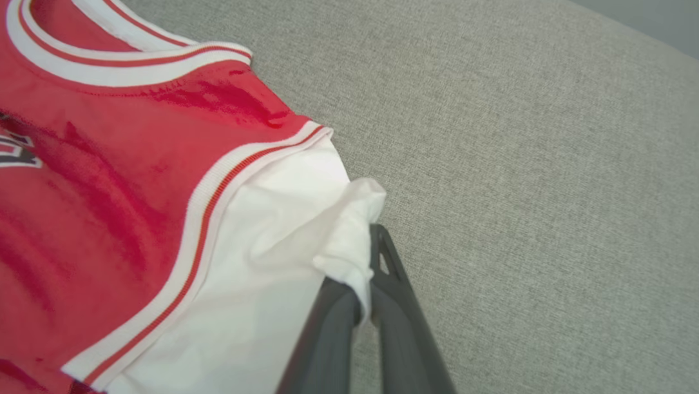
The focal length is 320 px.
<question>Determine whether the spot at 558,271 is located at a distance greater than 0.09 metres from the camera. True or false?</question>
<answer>True</answer>
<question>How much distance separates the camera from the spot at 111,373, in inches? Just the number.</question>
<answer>4.8</answer>
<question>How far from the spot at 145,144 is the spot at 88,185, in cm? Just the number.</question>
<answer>3.2</answer>
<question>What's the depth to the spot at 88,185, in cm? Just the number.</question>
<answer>14.6</answer>
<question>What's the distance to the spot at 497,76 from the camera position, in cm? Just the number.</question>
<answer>19.7</answer>
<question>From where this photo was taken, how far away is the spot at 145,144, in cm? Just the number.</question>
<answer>14.9</answer>
